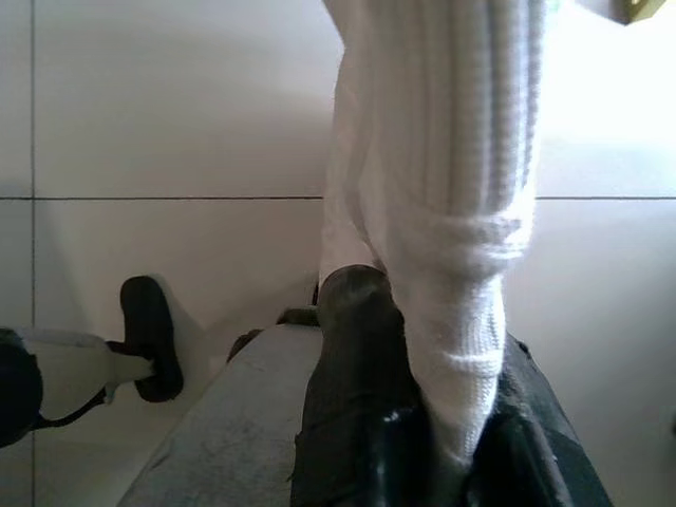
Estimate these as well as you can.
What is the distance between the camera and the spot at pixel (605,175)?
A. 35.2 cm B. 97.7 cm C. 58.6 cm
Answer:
C
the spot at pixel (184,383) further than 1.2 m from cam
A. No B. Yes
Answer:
A
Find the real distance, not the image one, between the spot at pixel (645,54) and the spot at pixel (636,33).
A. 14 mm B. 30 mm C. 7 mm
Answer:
B
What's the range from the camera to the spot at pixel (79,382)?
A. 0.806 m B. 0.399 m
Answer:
B
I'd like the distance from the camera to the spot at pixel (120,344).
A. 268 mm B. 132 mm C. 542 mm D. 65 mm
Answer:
C
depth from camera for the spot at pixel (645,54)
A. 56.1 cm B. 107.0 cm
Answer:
A
